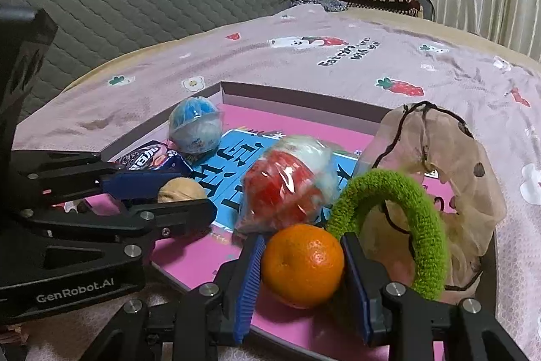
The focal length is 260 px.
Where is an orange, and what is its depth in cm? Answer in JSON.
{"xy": [302, 260], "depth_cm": 9.8}
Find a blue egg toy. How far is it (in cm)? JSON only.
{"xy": [194, 132], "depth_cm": 19.2}
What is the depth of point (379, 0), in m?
1.468
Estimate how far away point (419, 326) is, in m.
0.058
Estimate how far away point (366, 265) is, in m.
0.092
